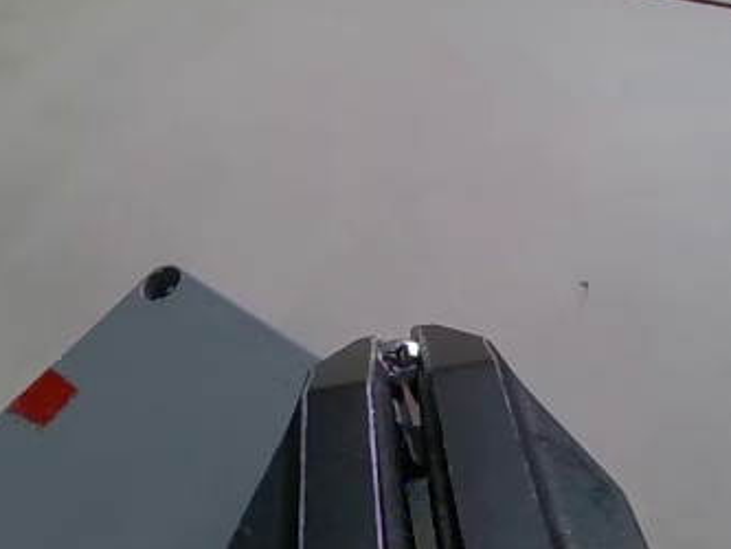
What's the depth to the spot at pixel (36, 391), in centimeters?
It's 13.4 centimeters away.
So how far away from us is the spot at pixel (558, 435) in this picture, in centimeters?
Around 7.5 centimeters.
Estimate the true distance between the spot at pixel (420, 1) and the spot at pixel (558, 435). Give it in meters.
It's about 0.235 meters.
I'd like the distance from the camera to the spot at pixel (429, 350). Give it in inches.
Roughly 3.5 inches from the viewpoint.
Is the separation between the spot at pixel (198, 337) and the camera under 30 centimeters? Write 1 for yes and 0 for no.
1
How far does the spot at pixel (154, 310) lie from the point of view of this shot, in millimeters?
The spot at pixel (154, 310) sits about 142 millimeters away.
